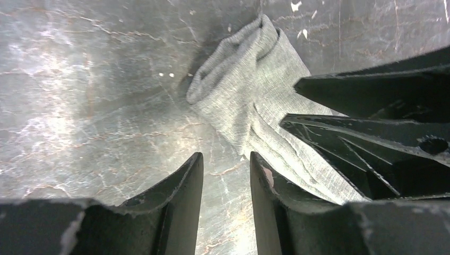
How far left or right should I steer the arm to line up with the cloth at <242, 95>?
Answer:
0.5 inches to the right, roughly.
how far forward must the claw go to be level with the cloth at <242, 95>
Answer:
1.6 inches.
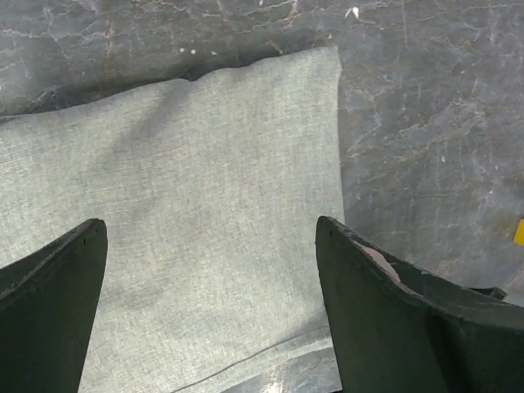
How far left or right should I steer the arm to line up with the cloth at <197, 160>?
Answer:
0.3 inches to the left, roughly.
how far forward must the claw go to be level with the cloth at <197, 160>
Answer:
4.0 inches.
